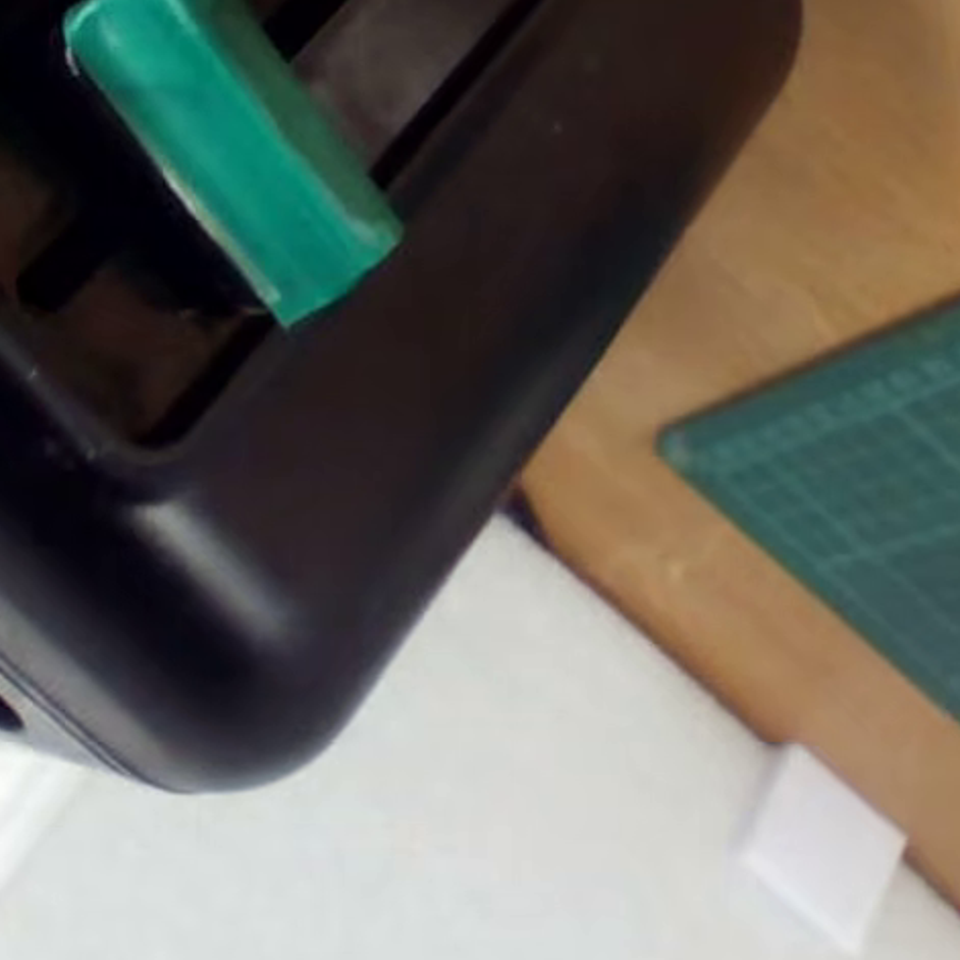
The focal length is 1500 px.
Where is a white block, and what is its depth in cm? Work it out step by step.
Location: (818, 838)
Opposite edges: (761, 797), (882, 900)
Size in pixels = sqrt((882 - 761)**2 + (900 - 797)**2) = 159 px
Real size ~ 7.8 cm
Distance from the camera = focal length * real size / size in pixels = 1500 * 7.8 / 159 = 73.6 cm
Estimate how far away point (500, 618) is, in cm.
72.4
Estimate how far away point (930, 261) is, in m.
0.487
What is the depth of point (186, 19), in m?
0.236
